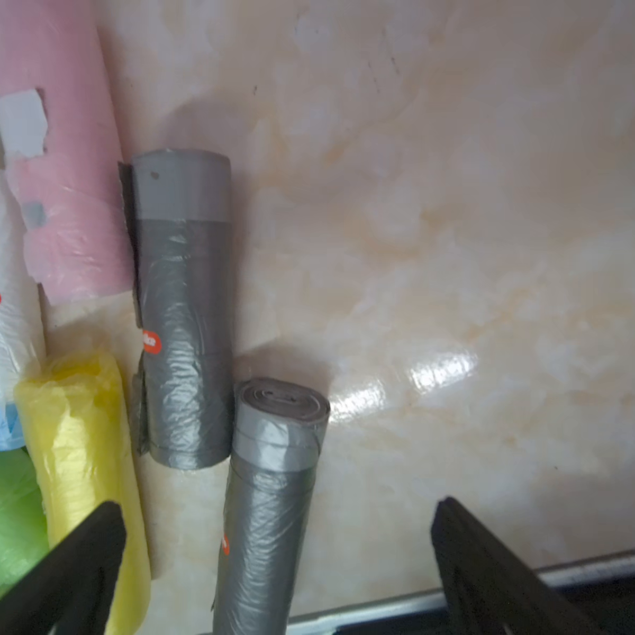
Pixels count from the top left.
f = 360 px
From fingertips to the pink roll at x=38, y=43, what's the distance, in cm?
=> roughly 18.8 cm
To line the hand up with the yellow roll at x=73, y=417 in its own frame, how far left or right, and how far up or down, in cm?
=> Go 10.5 cm to the left and 3.8 cm down.
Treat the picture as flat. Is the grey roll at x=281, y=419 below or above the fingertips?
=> In the picture, the grey roll at x=281, y=419 is above the fingertips.
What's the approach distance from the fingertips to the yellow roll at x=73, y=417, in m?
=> 0.081 m from the fingertips.
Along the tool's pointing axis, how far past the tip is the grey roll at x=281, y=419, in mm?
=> Looks like 70 mm.
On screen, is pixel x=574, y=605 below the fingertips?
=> Yes.
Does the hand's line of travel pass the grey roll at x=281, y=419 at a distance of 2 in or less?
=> yes
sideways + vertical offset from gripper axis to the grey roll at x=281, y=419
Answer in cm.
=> In the end effector's frame, pointing the fingers straight at the grey roll at x=281, y=419 calls for a shift of 0.4 cm to the right and 2.9 cm down.
